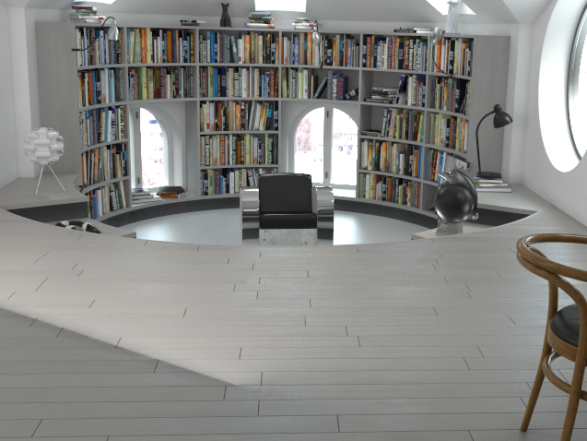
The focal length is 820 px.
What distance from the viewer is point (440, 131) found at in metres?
8.49

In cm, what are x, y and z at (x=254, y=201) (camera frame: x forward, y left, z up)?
(726, 34, 17)

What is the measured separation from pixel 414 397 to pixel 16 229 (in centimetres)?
349

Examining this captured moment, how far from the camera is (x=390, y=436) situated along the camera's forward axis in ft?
9.26

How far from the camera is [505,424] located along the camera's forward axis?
114 inches

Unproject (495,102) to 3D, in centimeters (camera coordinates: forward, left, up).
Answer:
(766, -193, 112)

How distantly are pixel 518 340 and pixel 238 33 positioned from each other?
6590 millimetres

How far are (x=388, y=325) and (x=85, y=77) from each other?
506 centimetres

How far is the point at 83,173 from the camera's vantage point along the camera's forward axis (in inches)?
315

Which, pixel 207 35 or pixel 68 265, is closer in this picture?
pixel 68 265

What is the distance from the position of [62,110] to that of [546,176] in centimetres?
439

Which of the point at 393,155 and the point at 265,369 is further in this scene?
the point at 393,155

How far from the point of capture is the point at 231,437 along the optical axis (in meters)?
2.83

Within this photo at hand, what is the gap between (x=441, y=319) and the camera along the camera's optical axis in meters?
3.96

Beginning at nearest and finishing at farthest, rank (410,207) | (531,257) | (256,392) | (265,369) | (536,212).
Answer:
(531,257)
(256,392)
(265,369)
(536,212)
(410,207)

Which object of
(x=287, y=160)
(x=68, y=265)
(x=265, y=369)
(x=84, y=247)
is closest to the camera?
(x=265, y=369)

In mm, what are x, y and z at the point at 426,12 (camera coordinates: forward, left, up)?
(8629, -1418, 2223)

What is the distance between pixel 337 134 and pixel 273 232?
26404 mm

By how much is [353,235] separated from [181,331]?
4.74m

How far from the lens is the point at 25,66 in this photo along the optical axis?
7296 mm

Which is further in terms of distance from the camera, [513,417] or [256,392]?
[256,392]

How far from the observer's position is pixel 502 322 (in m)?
3.93

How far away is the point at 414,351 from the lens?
3.57 meters
